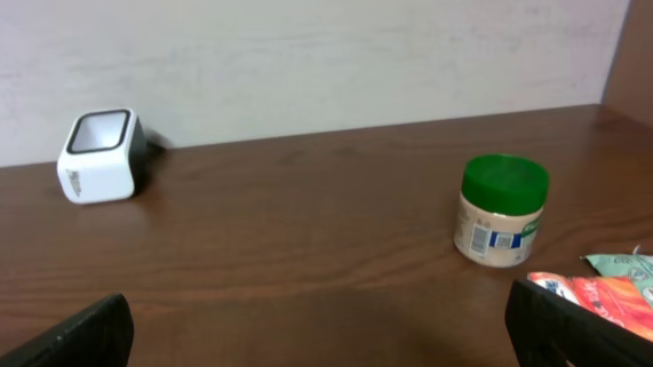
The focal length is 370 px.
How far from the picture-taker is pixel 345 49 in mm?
531

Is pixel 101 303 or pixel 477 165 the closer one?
pixel 101 303

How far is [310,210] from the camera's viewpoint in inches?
16.54

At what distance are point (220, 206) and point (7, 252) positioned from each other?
230mm

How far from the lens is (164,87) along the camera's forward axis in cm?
53.2

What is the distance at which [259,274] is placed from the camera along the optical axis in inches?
13.38

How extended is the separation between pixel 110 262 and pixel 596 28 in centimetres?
72.0

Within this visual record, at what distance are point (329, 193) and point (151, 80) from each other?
0.31m

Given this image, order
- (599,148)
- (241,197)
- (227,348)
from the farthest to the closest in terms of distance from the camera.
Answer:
(599,148)
(241,197)
(227,348)

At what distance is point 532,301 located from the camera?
8.6 cm

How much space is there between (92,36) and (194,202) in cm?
27.9

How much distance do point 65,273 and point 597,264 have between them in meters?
0.49

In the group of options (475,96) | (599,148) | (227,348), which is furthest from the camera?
(475,96)

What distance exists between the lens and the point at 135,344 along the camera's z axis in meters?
0.28

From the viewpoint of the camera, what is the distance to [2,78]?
503mm

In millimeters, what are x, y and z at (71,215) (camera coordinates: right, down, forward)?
(-311, 39, 436)

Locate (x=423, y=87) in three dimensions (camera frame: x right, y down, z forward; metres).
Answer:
(0.148, -0.147, 0.573)

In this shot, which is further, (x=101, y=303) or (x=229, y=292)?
(x=229, y=292)

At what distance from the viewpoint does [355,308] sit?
30.3 centimetres

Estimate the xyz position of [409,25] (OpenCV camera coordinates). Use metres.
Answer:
(0.116, -0.221, 0.524)

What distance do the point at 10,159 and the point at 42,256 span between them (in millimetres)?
296

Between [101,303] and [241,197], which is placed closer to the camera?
[101,303]

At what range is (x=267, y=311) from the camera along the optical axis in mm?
304
